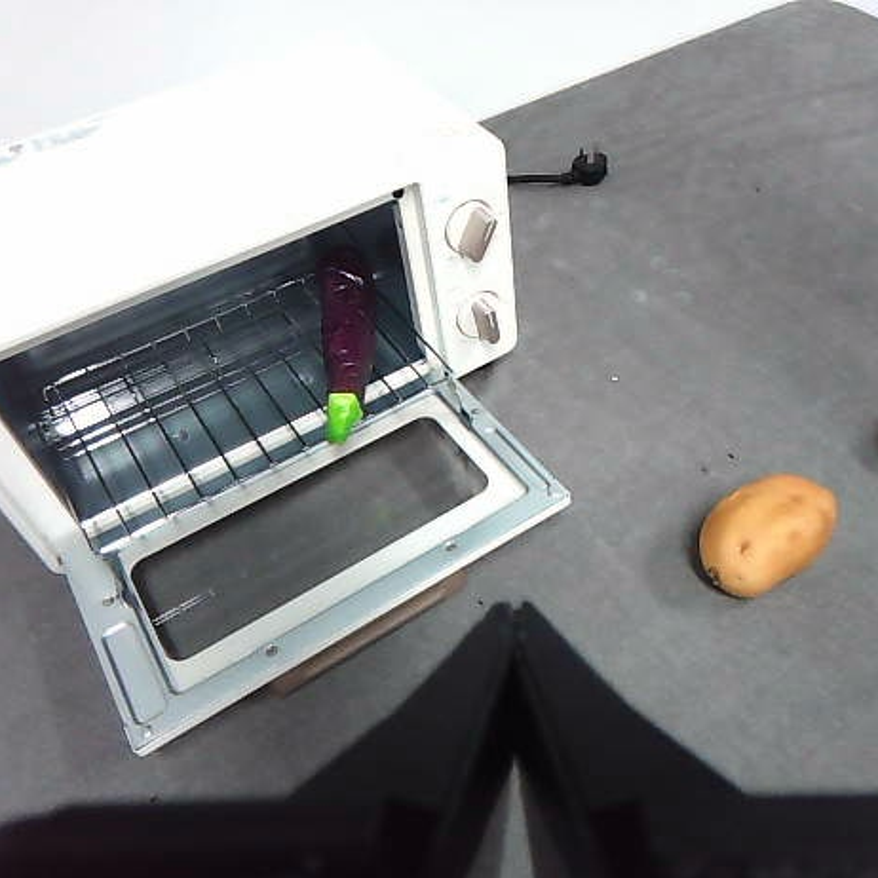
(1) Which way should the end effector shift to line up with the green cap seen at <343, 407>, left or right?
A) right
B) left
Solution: B) left
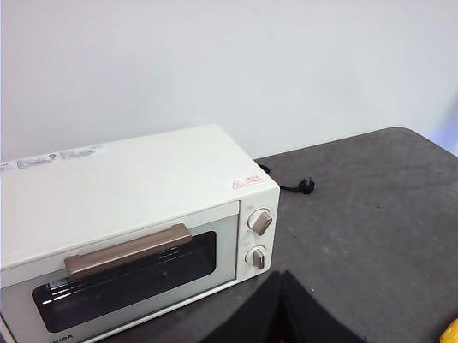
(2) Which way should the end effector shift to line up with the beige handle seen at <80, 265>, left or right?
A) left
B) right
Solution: A) left
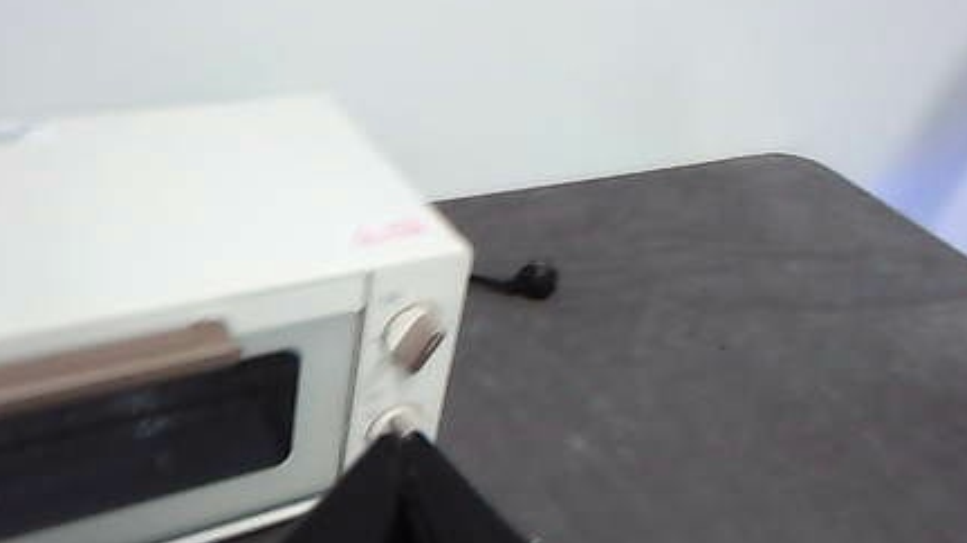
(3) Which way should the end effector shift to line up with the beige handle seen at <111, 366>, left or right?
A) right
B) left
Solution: B) left
